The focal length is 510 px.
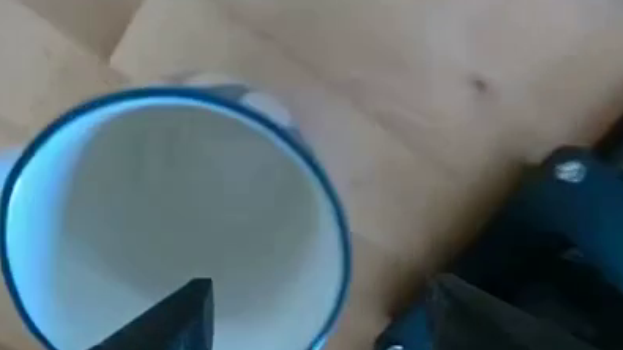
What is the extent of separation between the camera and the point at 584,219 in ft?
0.652

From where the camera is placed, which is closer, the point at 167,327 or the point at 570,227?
the point at 167,327

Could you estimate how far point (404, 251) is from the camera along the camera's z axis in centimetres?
23.2

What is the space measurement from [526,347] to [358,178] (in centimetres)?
15.0

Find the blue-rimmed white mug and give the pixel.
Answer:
[171, 237]

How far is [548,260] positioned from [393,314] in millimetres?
72

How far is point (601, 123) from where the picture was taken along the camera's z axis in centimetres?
21.9

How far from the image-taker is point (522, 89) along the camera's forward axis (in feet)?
0.703

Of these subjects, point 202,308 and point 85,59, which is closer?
point 202,308

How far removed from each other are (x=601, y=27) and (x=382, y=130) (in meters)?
0.091

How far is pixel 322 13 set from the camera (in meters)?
0.202

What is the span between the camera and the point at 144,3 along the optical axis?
197 mm

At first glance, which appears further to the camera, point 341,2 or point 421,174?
point 421,174

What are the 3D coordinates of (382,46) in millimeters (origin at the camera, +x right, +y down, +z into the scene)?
(27, -50, 207)

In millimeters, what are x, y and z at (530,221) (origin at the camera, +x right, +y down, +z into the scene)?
(83, 18, 201)

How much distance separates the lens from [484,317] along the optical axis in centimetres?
8.5

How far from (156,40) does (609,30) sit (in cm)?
17.5

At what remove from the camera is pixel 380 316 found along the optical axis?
24.1 cm
